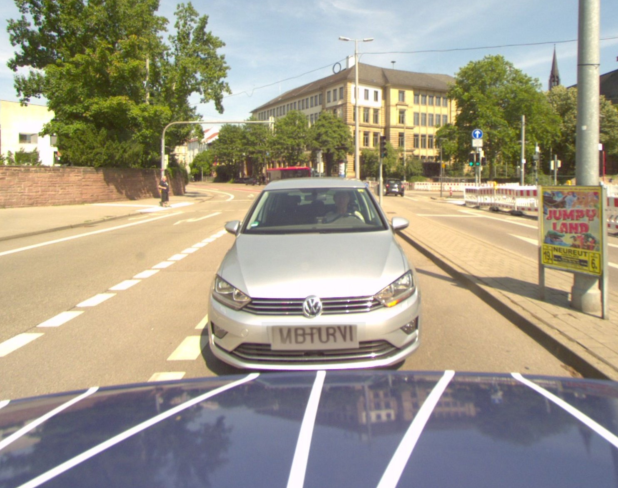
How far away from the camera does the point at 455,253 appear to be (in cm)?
750

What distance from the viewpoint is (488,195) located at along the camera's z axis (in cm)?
1882

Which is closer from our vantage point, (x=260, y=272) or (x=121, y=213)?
(x=260, y=272)

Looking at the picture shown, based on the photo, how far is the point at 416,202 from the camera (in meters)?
25.5

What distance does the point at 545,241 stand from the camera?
12.9ft

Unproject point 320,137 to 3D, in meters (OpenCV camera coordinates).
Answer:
(2.08, -17.46, 59.88)

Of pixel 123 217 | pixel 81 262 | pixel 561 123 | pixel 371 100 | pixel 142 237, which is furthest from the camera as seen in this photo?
pixel 371 100

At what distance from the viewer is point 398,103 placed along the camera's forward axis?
68.5 metres

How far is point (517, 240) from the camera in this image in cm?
985

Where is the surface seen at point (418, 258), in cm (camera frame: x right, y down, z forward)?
(226, 26, 779)

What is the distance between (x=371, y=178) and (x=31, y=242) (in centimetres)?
5935

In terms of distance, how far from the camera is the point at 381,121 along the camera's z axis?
6999 cm

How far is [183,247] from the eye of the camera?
32.6ft

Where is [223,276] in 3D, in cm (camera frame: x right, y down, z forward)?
(-71, 25, 330)

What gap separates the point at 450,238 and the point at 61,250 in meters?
9.72

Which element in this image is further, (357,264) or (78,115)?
(78,115)

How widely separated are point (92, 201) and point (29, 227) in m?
11.4

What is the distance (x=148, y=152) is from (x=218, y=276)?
30.1 m

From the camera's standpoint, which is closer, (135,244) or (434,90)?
(135,244)

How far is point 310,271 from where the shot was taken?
125 inches

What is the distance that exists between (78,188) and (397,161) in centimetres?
5014

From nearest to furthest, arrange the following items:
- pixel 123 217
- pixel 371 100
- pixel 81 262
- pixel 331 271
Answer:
pixel 331 271 → pixel 81 262 → pixel 123 217 → pixel 371 100

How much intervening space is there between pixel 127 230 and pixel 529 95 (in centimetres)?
5498
